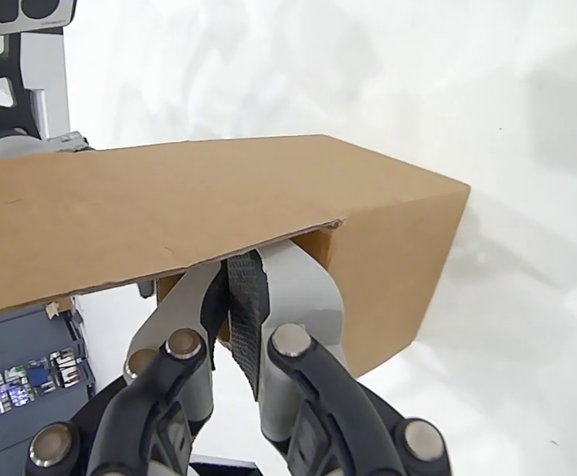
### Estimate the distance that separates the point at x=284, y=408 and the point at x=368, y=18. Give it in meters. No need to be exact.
0.17

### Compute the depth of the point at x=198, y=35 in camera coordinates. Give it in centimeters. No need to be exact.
27

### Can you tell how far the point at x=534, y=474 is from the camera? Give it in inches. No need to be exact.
6

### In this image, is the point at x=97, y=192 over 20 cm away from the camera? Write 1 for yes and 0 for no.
0

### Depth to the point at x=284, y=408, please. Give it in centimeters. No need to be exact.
8

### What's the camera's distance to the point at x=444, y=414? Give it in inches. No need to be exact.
7

